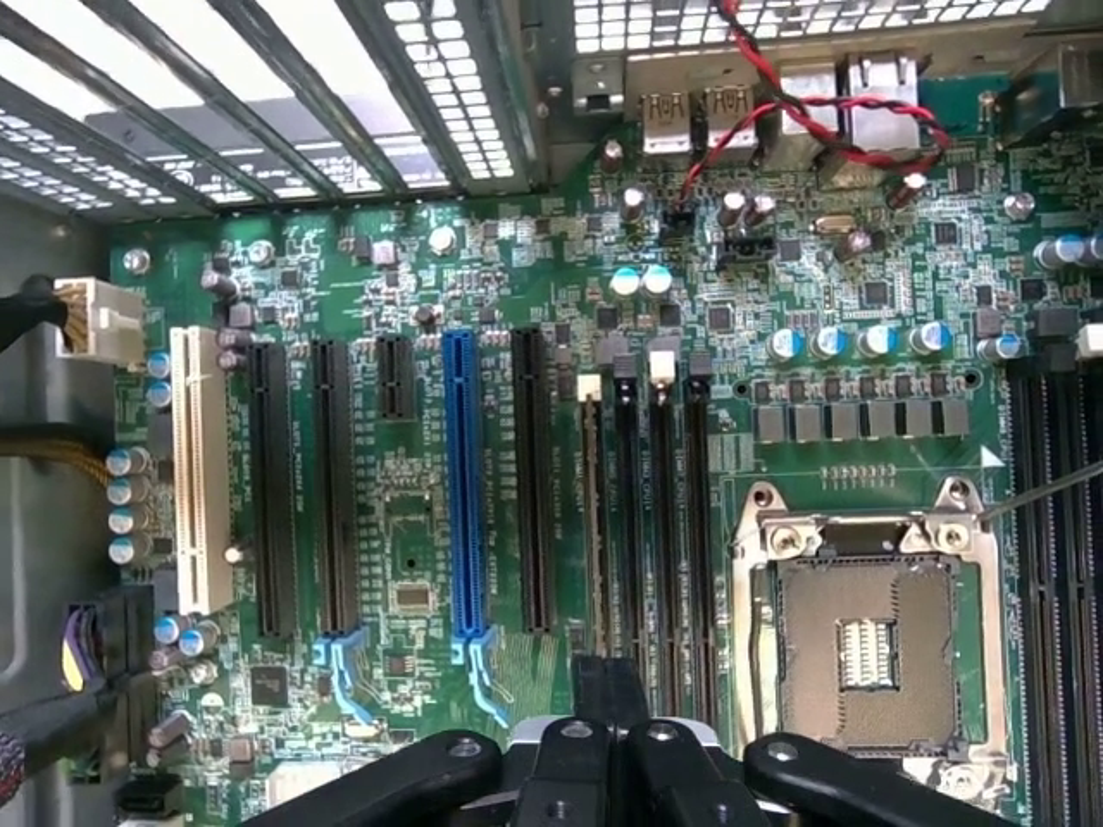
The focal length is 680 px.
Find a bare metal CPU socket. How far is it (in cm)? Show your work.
Pixel: (864, 621)
Opposite edges: (784, 659), (952, 654)
Apparent size = sqrt((952 - 784)^2 + (659 - 654)^2) = 168 px
True size ≈ 4.8 cm
Depth = focal length * true size / apparent size = 680 * 4.8 / 168 = 19.4 cm
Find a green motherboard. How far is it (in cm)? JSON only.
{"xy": [357, 300], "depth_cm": 21.3}
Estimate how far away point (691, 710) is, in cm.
20.1
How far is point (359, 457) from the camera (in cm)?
21.3
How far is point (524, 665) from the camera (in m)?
0.208
